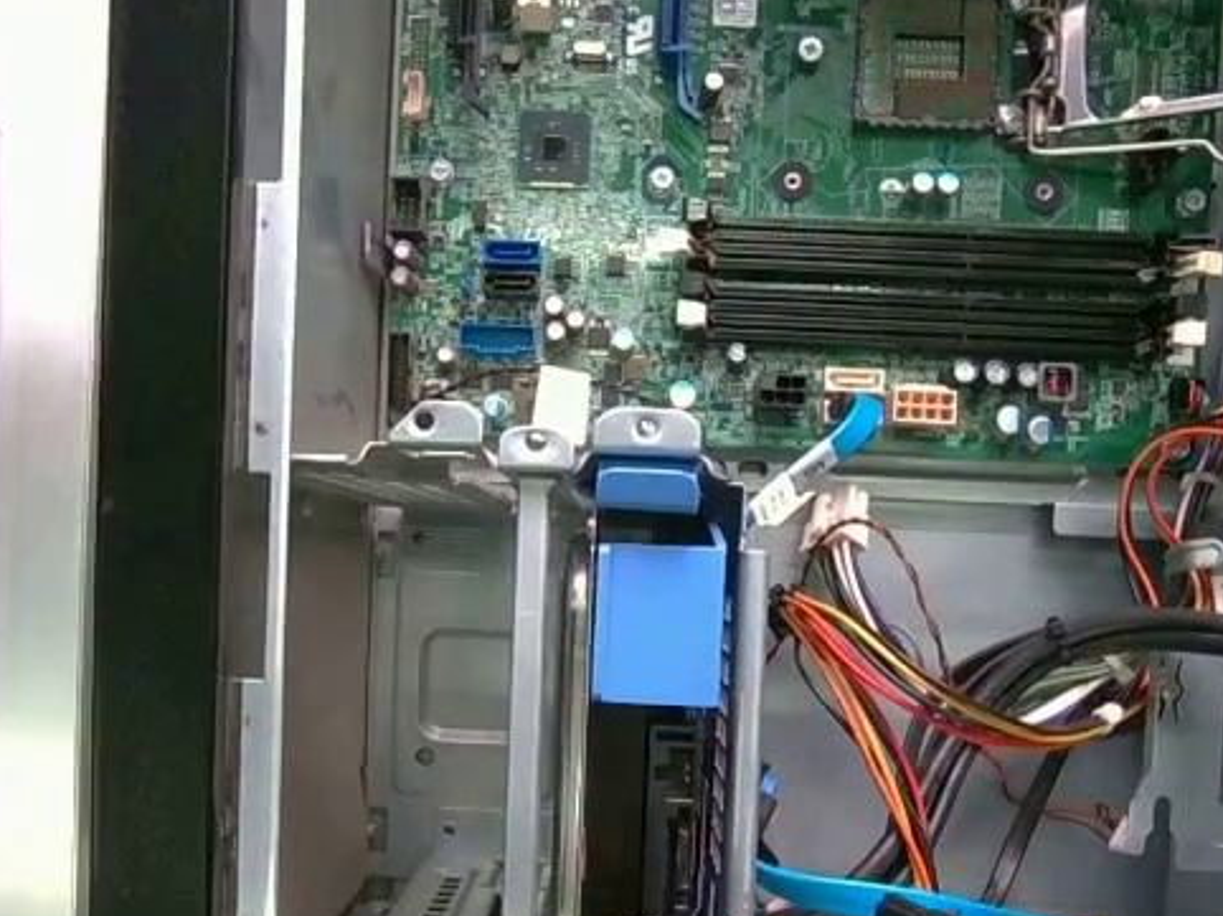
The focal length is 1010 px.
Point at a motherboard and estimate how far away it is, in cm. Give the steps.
Pixel: (744, 201)
Endpoints: (389, 196), (1205, 227)
Size in the image = √((1205 − 389)² + (227 − 196)²) = 817 px
Actual size ≈ 24.3 cm
Depth = focal length × actual size / size in the image = 1010 × 24.3 / 817 = 30.0 cm
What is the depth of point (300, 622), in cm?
23.8
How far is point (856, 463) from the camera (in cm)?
30.9
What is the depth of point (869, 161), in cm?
29.9
